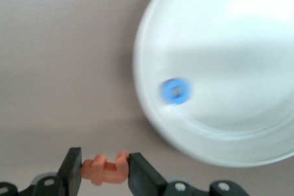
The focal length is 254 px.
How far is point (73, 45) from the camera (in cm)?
24.3
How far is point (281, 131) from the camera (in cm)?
24.4
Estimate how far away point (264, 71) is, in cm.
23.7
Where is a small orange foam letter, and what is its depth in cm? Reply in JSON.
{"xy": [105, 168], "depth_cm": 14.8}
